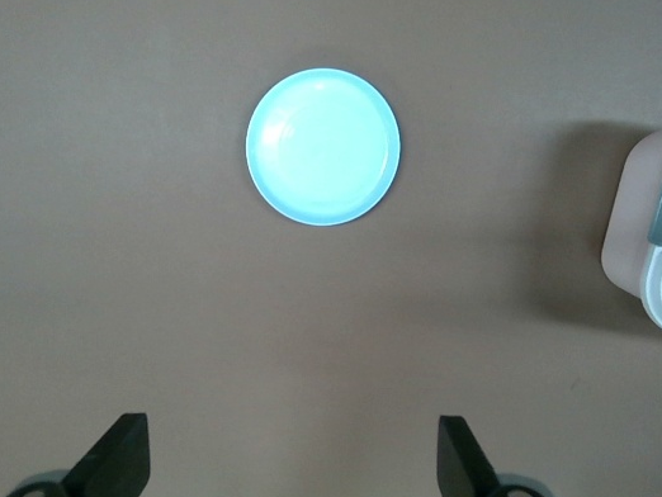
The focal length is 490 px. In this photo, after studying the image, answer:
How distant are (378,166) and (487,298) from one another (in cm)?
22.2

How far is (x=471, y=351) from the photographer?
2.134ft

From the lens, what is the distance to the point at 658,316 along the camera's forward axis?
485 mm

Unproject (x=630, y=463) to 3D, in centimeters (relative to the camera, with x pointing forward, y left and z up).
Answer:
(67.1, -41.3, -29.6)

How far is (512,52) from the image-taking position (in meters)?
0.589

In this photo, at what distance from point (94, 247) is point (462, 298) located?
48.5 cm

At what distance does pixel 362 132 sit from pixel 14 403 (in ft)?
1.994

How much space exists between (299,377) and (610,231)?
0.432 metres

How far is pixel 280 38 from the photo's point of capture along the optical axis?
1.941ft

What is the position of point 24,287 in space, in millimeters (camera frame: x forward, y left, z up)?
(649, 412, -52)

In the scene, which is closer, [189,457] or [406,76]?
[406,76]

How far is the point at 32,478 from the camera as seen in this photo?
2.281 feet

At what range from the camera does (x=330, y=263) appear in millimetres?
635

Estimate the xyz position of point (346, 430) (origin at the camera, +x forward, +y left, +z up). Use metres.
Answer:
(0.672, -0.022, -0.251)

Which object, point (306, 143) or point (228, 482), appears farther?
point (228, 482)

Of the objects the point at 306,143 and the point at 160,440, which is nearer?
the point at 306,143

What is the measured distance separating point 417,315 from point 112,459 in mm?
548

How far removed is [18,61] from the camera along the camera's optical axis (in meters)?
0.602

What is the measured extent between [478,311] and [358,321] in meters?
0.157

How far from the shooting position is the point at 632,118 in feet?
1.961

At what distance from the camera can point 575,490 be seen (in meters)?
0.680
